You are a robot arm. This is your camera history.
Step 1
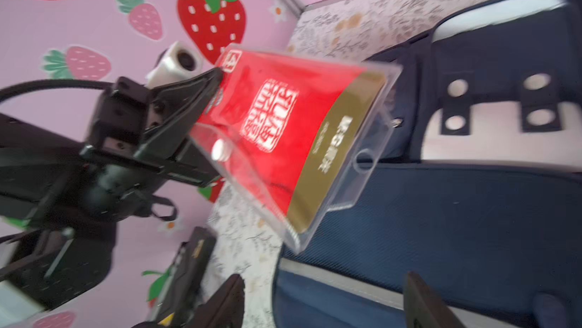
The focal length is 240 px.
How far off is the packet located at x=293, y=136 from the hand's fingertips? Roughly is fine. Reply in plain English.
Roughly 64 millimetres.
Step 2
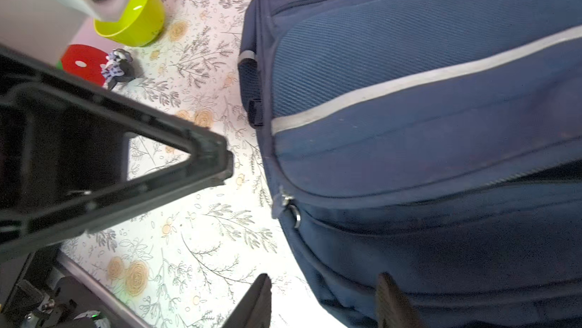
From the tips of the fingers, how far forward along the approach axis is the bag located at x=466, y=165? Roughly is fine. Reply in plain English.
34 millimetres forward.
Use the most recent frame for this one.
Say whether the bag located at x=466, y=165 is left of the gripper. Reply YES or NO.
NO.
